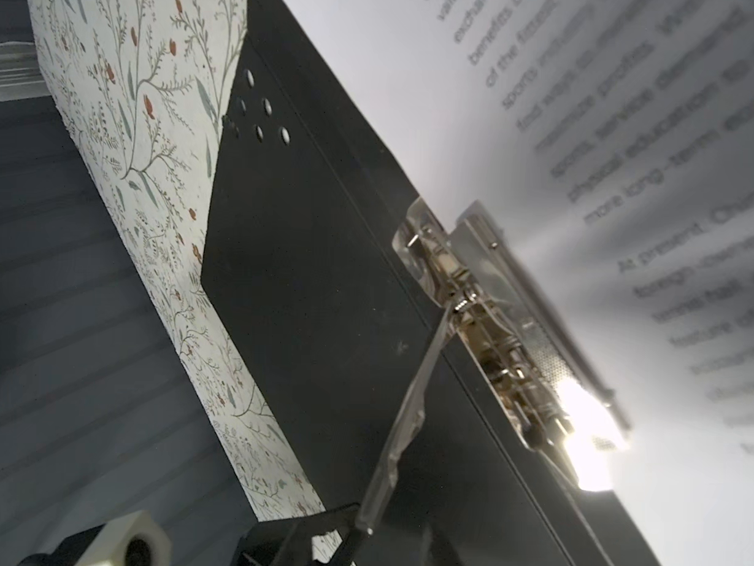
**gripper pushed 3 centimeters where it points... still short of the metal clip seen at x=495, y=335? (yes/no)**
Yes.

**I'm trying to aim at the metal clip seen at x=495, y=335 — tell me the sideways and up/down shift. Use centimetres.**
4.1 centimeters right and 2.3 centimeters up, then it's aligned.

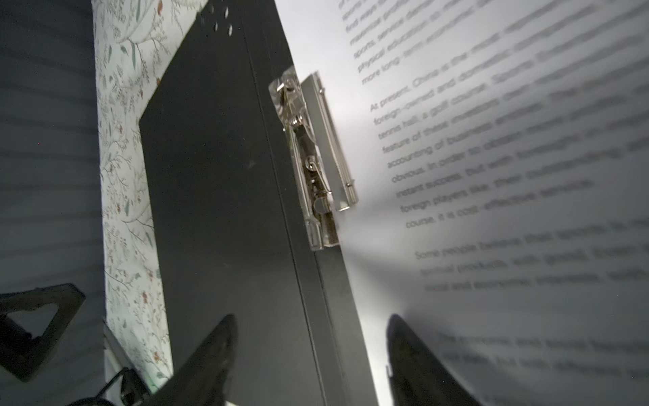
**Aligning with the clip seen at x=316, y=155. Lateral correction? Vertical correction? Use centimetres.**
You'd go 0.3 centimeters right and 5.0 centimeters up.

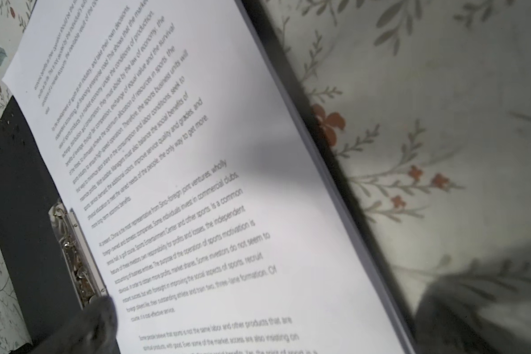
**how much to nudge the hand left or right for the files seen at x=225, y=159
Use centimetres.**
Close to 1.7 centimeters left.

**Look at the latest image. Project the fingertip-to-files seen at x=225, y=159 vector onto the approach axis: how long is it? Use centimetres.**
5.0 centimeters from the fingertips.

